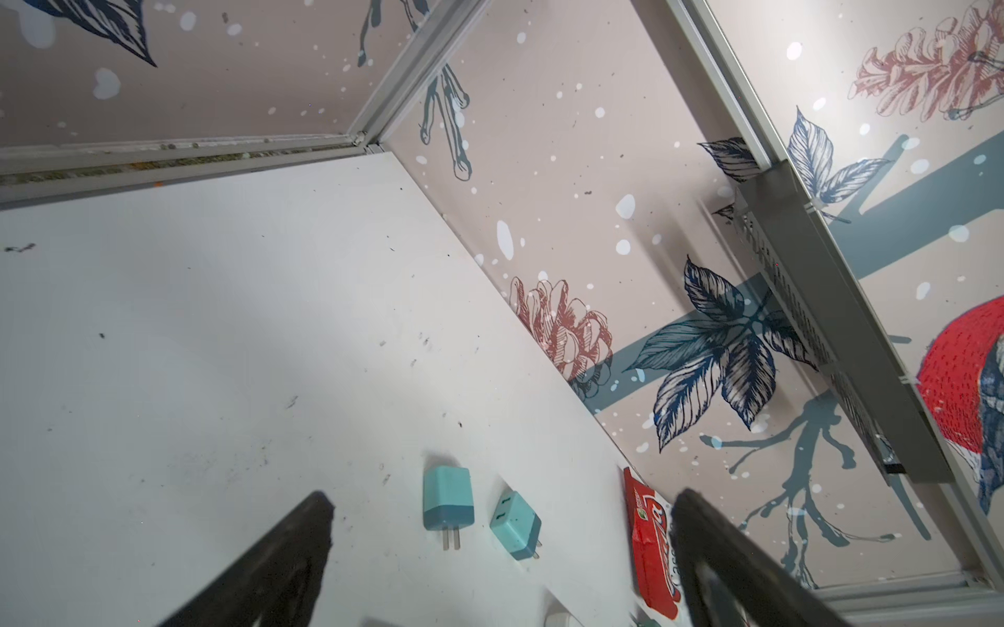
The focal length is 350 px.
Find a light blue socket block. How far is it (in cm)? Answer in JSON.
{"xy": [447, 497], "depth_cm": 30.9}
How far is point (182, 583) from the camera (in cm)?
19.1
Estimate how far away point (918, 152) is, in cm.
43.8
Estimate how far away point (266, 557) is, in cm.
7.1
